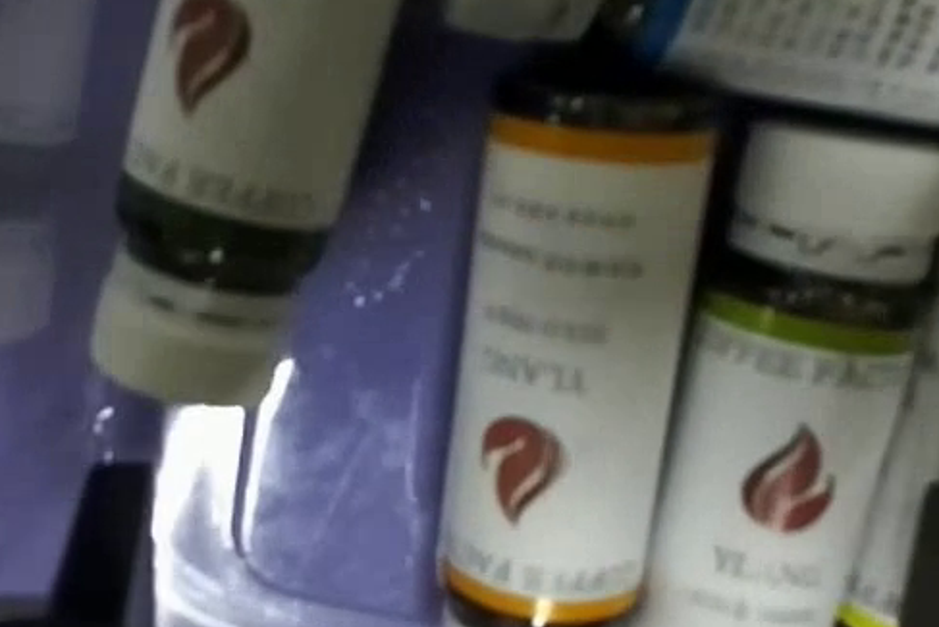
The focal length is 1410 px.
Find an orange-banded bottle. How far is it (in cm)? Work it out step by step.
Position in the image: (604, 134)
Edges: (457, 387), (664, 423)
Span in pixels = sqrt((664 - 457)^2 + (423 - 387)^2) = 210 px
True span: about 2.3 cm
Depth = focal length * true span / span in pixels = 1410 * 2.3 / 210 = 15.4 cm
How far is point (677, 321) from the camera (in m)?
0.152
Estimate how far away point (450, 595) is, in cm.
16.8
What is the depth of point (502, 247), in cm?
15.0
